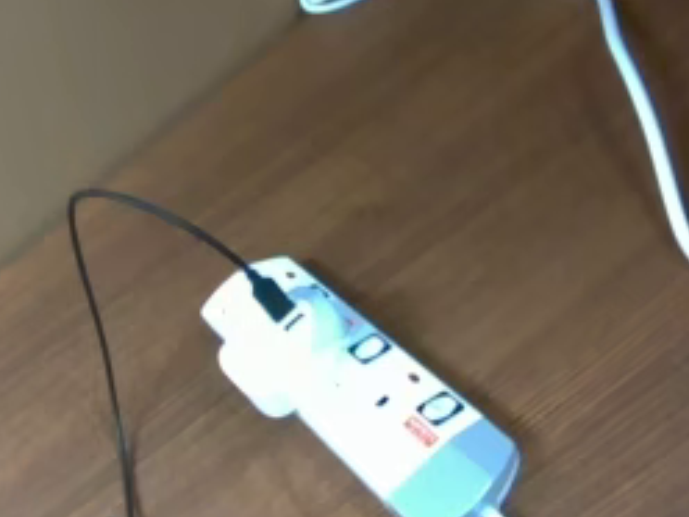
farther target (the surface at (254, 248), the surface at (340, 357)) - the surface at (254, 248)
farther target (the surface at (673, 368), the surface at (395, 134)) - the surface at (395, 134)
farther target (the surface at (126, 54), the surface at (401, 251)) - the surface at (126, 54)
